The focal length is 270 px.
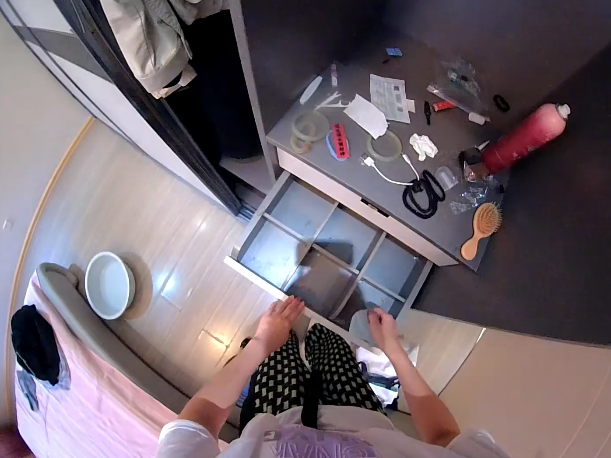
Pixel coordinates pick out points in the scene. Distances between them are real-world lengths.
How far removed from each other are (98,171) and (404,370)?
198.5cm

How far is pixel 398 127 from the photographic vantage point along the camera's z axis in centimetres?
48.5

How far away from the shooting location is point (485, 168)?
1.506 feet

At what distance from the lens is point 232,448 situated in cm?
23.1

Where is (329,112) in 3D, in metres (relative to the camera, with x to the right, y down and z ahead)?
(0.044, -0.225, 0.487)

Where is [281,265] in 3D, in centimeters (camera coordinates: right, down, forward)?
(-6.6, 9.8, 72.8)

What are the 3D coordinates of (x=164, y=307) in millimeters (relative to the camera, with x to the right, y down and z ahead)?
(-822, 446, 1369)

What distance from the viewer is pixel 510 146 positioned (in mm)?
388

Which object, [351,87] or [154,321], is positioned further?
[154,321]

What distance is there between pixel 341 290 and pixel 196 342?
3.461 feet

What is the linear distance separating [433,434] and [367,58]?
802 millimetres

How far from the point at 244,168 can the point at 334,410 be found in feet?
2.761

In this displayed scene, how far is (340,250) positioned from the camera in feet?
2.362

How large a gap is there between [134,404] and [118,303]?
1.949 ft

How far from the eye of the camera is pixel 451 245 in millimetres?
458

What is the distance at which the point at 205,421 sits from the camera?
0.324 m

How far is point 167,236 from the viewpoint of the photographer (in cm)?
141.3

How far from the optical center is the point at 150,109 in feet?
1.653

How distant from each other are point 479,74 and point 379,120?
1.190 ft

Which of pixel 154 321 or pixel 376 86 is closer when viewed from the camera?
pixel 376 86

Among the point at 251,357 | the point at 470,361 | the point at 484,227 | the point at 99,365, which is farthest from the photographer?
the point at 470,361

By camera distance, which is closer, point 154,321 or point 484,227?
point 484,227

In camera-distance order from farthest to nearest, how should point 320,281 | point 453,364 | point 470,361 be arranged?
point 453,364 → point 470,361 → point 320,281
